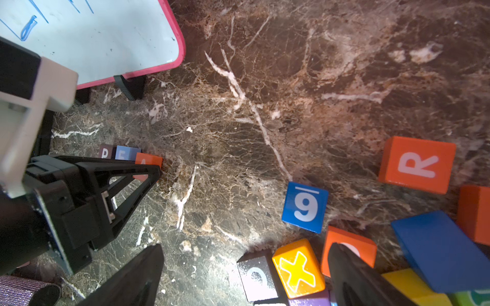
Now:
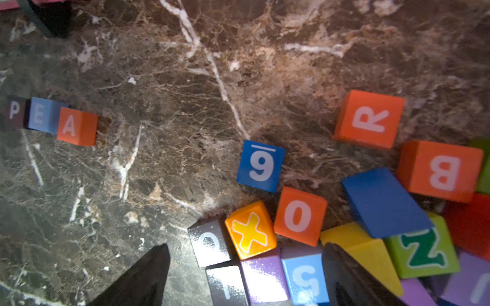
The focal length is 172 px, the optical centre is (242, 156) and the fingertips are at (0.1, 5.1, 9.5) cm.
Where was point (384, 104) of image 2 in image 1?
[432, 150]
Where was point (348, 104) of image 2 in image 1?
[391, 149]
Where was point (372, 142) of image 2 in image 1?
[423, 187]
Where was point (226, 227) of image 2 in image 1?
[273, 264]
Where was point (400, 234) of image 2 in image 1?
[469, 290]
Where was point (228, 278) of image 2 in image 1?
out of view
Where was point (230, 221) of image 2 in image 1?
[277, 259]
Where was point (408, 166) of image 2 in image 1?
[470, 213]
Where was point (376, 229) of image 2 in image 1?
[436, 280]
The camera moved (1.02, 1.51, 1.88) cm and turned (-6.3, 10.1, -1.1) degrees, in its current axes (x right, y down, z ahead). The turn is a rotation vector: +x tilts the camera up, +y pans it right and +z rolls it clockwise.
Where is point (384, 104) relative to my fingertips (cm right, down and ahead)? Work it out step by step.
Match in image 1: (432, 150)
Lens distortion: small, but non-square pixels can throw off triangulation
Depth by eye ≈ 10.4 cm
Right of the camera = (x − centre x) × depth ÷ focal length = (384 − 242) × 10.4 ÷ 172 = 8.6 cm
Down from the camera = (y − centre y) × depth ÷ focal length = (104 − 156) × 10.4 ÷ 172 = -3.1 cm
Offset = (right, down, depth) − fingertips = (8.6, -3.1, 10.4) − (0.1, 5.1, 9.5) = (8.5, -8.2, 0.9) cm
Would closing now pinch that exact spot? no
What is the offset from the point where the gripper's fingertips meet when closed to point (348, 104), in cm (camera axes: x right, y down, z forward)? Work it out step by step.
Match in image 1: (391, 149)
Lens distortion: small, but non-square pixels can throw off triangulation
Depth by eye ≈ 10.8 cm
Right of the camera ≈ 6.7 cm
Down from the camera ≈ -3.1 cm
Offset = (right, down, depth) − fingertips = (6.7, -3.1, 10.8) − (0.1, 5.1, 9.5) = (6.6, -8.2, 1.3) cm
Would closing now pinch that exact spot? no
